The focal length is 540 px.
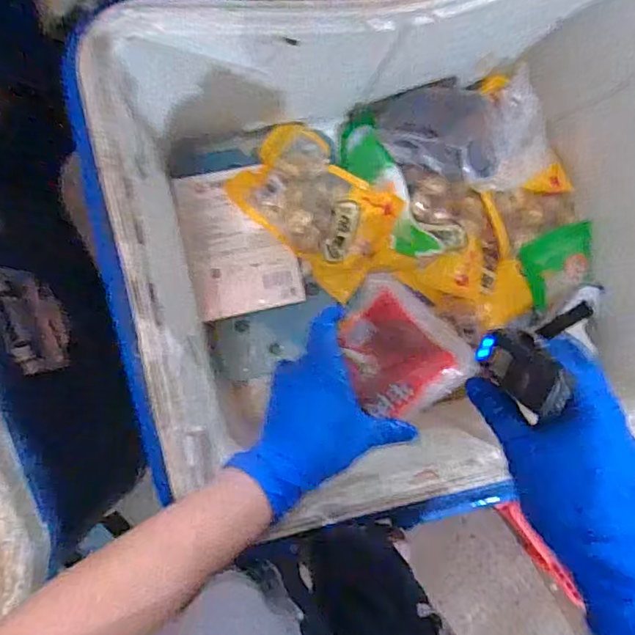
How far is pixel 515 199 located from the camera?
2.381ft

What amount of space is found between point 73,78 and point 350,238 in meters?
0.39

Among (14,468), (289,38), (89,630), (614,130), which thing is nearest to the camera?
(89,630)

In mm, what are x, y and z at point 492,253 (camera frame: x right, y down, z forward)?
(242, -89, 740)

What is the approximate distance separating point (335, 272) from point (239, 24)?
1.125 ft

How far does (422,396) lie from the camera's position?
1.570 feet

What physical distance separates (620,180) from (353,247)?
0.35 m

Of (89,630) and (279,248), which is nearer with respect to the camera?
(89,630)

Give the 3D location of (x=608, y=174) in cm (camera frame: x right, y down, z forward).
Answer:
(37.2, -18.2, 68.4)

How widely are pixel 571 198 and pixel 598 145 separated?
0.08 meters

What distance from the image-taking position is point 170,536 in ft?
1.16

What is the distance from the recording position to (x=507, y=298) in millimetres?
746

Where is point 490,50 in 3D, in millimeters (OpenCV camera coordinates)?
(226, -349, 700)

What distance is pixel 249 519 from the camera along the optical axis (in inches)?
15.12

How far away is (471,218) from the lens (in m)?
0.73

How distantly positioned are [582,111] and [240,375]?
0.57m

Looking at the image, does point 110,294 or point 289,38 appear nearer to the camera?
point 110,294

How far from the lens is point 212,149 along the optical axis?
78.7cm

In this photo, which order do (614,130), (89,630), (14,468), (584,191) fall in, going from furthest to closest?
1. (584,191)
2. (614,130)
3. (14,468)
4. (89,630)

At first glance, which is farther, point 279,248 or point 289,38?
point 279,248

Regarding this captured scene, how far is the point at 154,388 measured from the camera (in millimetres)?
455

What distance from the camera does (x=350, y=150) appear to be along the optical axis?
2.583ft

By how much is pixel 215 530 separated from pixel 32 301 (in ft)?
1.21
